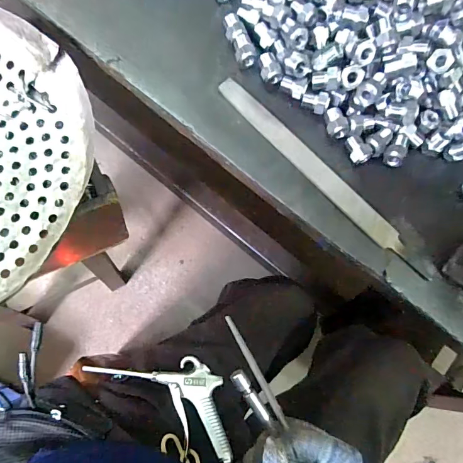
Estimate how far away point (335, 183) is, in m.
0.411
